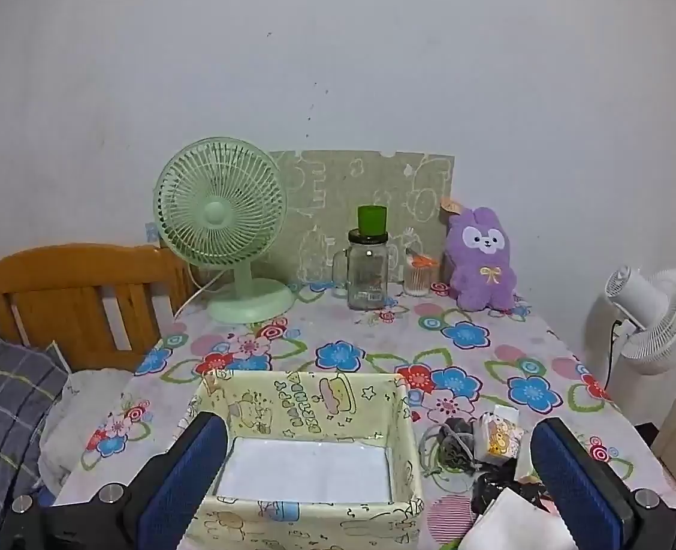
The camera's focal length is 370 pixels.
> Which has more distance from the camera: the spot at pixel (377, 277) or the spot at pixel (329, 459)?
Looks like the spot at pixel (377, 277).
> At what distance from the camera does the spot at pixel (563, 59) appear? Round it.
That's 24 inches.
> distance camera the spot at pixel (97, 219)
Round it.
Roughly 30 inches.
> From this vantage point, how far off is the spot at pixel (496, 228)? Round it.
About 28 inches.
